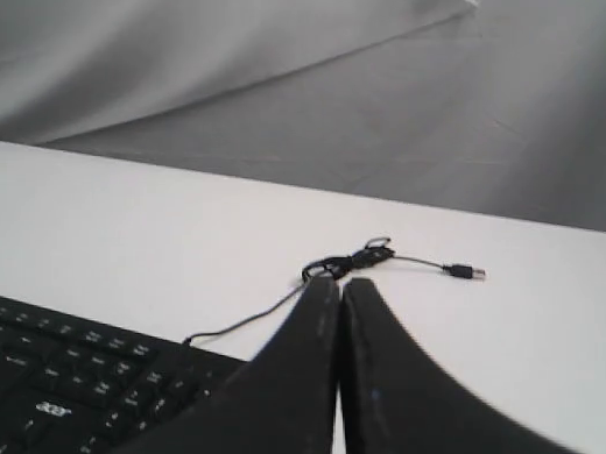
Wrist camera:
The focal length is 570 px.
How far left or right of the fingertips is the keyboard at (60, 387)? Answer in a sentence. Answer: The left/right displacement of the keyboard at (60, 387) relative to the tool tip is 166 mm to the left.
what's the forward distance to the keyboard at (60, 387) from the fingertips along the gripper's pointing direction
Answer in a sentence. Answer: Measured along the approach axis, the fingertips are short of the keyboard at (60, 387) by 191 mm.
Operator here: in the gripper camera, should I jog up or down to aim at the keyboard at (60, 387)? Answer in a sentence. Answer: To face the keyboard at (60, 387) head-on, the arm should shift in its camera frame down.
